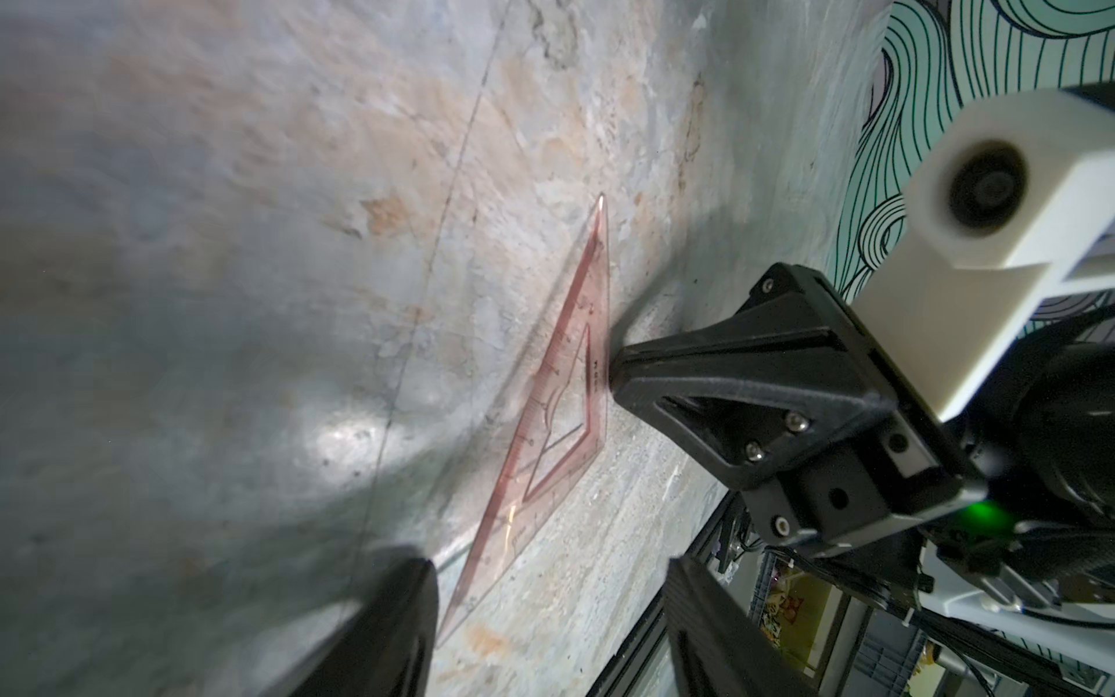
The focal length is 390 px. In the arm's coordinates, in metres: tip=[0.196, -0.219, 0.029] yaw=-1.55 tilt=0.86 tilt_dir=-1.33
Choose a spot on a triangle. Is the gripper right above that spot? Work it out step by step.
Triangle: pixel (561, 410)
Where the gripper would land: (483, 525)
Gap right in the image ≈ 0.033 m
Gap up in the image ≈ 0.022 m
Image right, in the arm's axes = (cos(yaw), sin(yaw)) = (cos(-1.55), sin(-1.55)) = (0.021, -1.000)
Image up, in the arm's axes = (-sin(yaw), cos(yaw)) = (1.000, 0.021)
Move = gap right · image right + gap up · image up = 0.033 · (0.021, -1.000) + 0.022 · (1.000, 0.021) = (0.023, -0.033) m
New position = tip + move = (0.196, -0.219) + (0.023, -0.033) = (0.219, -0.252) m
Distance to move = √(0.023² + (-0.033)²) = 0.040 m
Lined up (within 0.02 m)? 0.040 ≥ 0.02, so no
